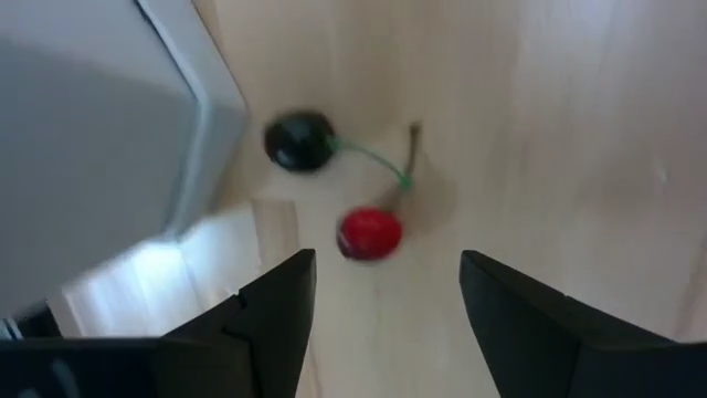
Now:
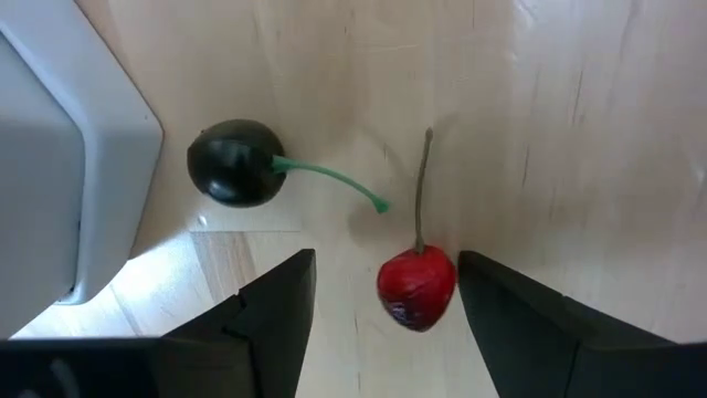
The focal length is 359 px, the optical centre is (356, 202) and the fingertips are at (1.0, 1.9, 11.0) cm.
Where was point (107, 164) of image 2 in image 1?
[211, 129]
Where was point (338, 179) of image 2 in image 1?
[374, 159]
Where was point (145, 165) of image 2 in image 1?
[232, 136]
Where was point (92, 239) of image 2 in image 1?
[190, 190]
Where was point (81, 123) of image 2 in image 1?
[199, 97]
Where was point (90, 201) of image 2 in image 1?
[194, 158]
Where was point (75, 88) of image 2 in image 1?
[196, 67]
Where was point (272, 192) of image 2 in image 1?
[323, 161]
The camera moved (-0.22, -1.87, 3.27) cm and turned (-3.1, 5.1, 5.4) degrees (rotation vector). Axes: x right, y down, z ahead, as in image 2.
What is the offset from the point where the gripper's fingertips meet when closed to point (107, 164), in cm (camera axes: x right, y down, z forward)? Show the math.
In image 1: (211, 129)
Lens distortion: small
With the camera's turn undone = (211, 129) rotated by (3.1, -5.1, -5.4) degrees = (163, 121)
Parallax in x = 163 - 107 = 56 px
Pixels from centre = 163 - 356 = -193 px
Depth = (focal length × move right - pixels from centre × move ahead) / parallax = (359 × (-0.22) - (-193) × 3.27) / 56 = (-78.98 - (-631.11)) / 56 = 552.13 / 56 = 9.9 cm
Right of the camera = (x - centre x) × depth / focal length = (107 - 356) × 9.9 / 359 = -6.9 cm
Down from the camera = (y - centre y) × depth / focal length = (164 - 202) × 9.9 / 359 = -1.0 cm
From the fingertips = (right, down, depth) - fingertips = (-6.9, -1.0, 9.9) - (1.0, 1.9, 11.0) = (-7.9, -2.9, -1.1) cm
Is that point where the fingertips would close? no
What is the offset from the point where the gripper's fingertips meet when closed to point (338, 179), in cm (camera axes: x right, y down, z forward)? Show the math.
In image 1: (374, 159)
Lens distortion: small
With the camera's turn undone = (374, 159) rotated by (3.1, -5.1, -5.4) degrees = (337, 139)
Parallax in y = 139 - 179 = -40 px
Pixels from centre = 139 - 202 = -63 px
Depth = (focal length × move down - pixels from centre × move ahead) / parallax = (359 × (-1.87) - (-63) × 3.27) / (-40) = (-671.33 - (-206.01)) / (-40) = -465.32 / (-40) = 11.6 cm
Right of the camera = (x - centre x) × depth / focal length = (338 - 356) × 11.6 / 359 = -0.6 cm
Down from the camera = (y - centre y) × depth / focal length = (179 - 202) × 11.6 / 359 = -0.7 cm
From the fingertips = (right, down, depth) - fingertips = (-0.6, -0.7, 11.6) - (1.0, 1.9, 11.0) = (-1.6, -2.6, 0.6) cm
Is that point where the fingertips would close? no
